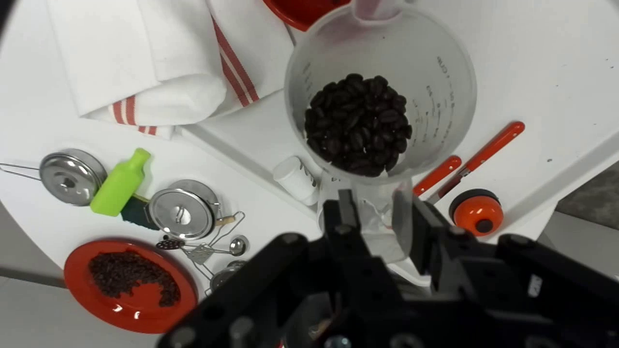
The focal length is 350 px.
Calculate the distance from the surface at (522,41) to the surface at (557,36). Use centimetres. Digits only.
4
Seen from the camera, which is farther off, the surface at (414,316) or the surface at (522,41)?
surface at (522,41)
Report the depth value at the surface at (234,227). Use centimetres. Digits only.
60
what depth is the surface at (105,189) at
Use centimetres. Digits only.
53
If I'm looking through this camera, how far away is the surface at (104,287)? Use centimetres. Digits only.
68
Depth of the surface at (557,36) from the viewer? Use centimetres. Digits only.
40
